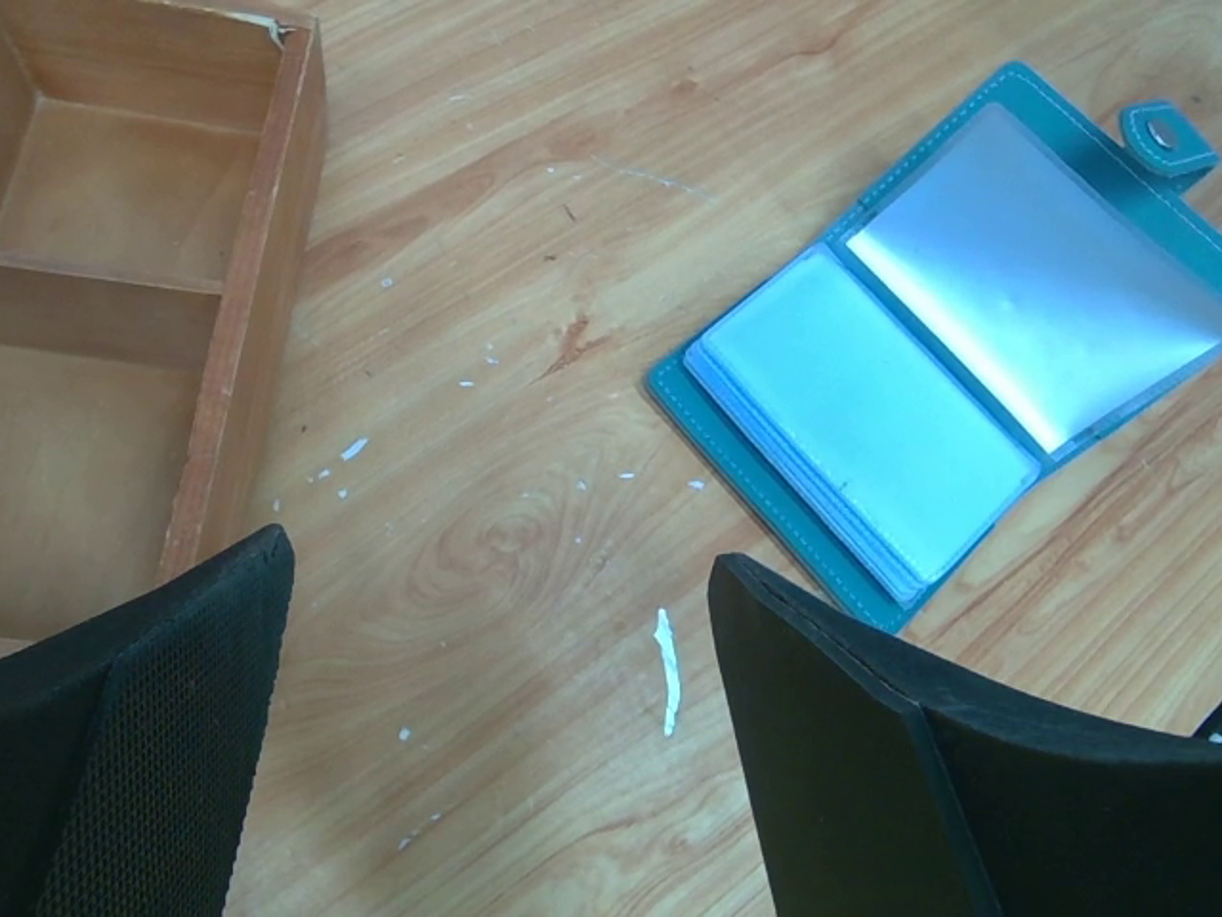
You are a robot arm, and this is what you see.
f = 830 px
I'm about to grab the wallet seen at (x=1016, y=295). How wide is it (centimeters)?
10.1 cm
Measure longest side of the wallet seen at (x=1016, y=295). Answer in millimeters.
148 mm
